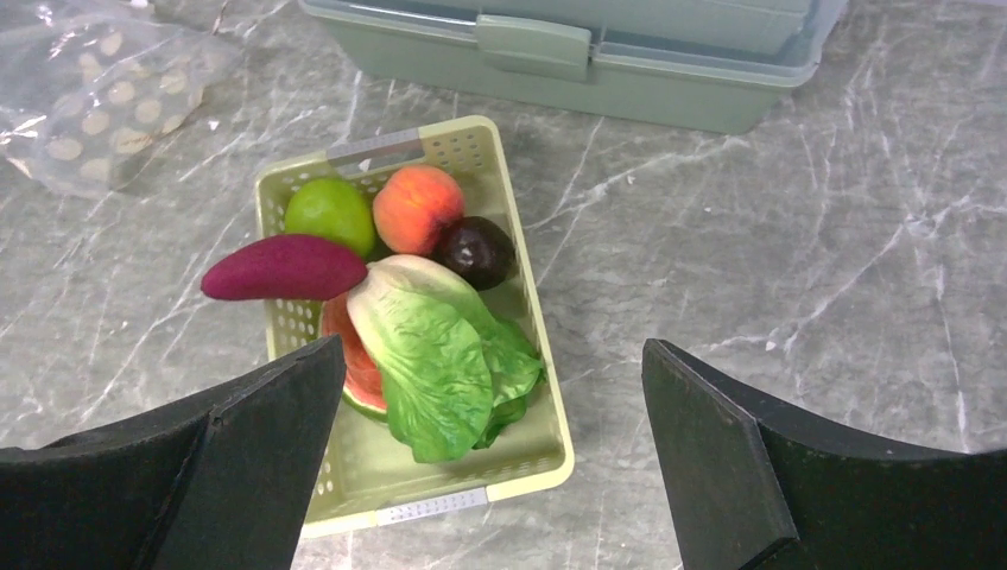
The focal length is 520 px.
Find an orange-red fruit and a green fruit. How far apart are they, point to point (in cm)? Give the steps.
Orange-red fruit: at (420, 201), depth ≈ 42.5 cm
Green fruit: at (327, 214), depth ≈ 42.2 cm
Difference in the image plane ≈ 7.7 cm
Depth difference = 42.5 − 42.2 = 0.3 cm
Straight-line distance = √(difference in the image plane² + depth difference²) = √(7.7² + 0.3²) = 7.7 cm
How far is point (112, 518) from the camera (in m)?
0.063
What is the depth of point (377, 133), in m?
0.525
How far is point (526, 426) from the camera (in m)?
0.442
